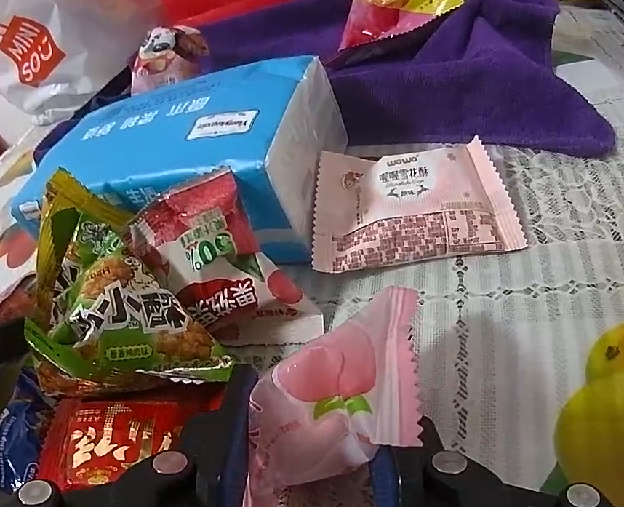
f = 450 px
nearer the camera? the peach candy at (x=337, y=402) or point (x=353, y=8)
The peach candy at (x=337, y=402)

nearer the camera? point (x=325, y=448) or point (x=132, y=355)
Point (x=325, y=448)

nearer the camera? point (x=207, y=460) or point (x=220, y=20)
Point (x=207, y=460)

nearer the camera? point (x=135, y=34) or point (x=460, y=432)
Point (x=460, y=432)

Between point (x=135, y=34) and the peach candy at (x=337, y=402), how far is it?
46.9 cm

